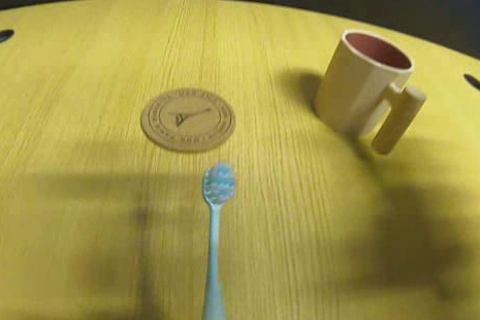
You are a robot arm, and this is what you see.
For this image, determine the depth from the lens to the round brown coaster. About 31.0 cm.
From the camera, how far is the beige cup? About 26.5 cm.
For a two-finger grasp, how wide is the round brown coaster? About 9.0 cm.
